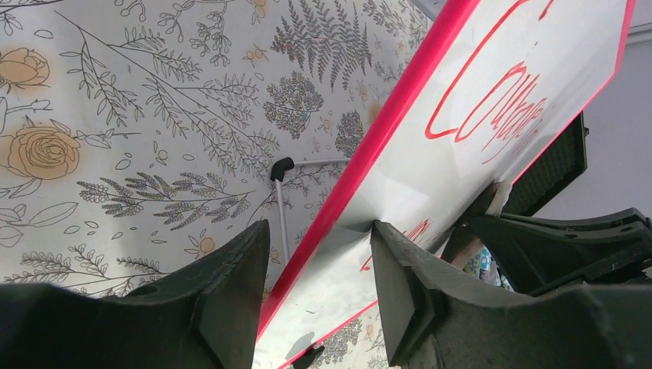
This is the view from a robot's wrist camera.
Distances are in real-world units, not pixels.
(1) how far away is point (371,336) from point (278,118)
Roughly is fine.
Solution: 283 millimeters
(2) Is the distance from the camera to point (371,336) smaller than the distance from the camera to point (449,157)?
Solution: nope
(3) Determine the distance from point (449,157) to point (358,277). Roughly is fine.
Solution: 93 millimeters
